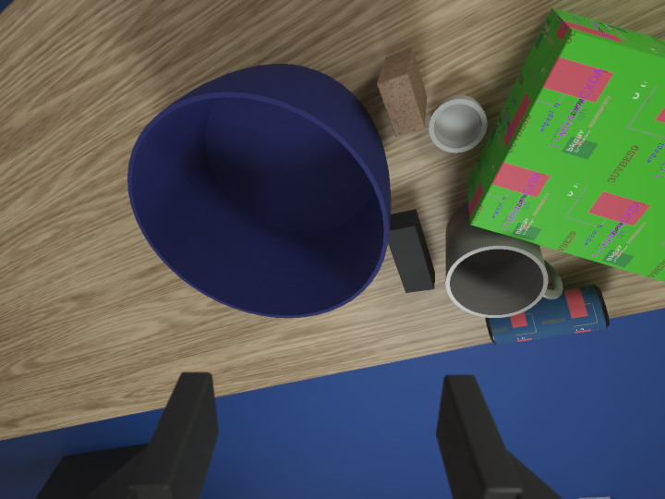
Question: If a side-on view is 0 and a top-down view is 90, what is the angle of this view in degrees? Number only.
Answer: 50

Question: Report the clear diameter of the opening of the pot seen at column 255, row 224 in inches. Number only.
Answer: 9.4

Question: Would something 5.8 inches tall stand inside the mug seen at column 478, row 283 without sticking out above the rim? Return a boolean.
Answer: False

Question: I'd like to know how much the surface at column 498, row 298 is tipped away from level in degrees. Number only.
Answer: 90

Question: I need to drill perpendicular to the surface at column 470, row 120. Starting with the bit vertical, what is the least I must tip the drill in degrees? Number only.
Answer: 0

